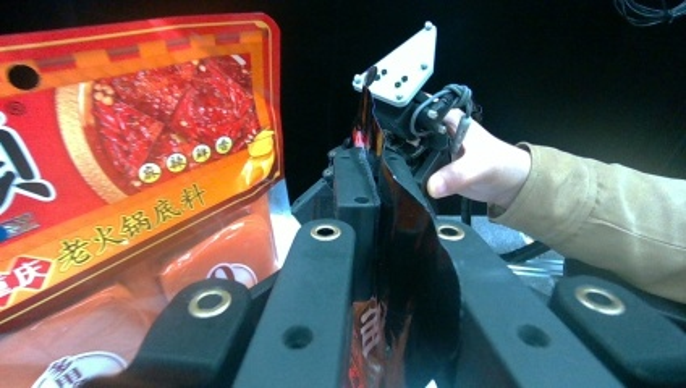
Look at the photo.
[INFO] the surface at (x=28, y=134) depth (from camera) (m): 0.114
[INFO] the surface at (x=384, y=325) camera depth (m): 0.091
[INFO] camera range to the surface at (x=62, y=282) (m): 0.129
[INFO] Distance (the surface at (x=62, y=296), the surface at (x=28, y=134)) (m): 0.060
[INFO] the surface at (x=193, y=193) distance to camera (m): 0.160
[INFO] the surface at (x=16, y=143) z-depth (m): 0.113
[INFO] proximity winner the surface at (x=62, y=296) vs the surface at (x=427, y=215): surface at (x=427, y=215)
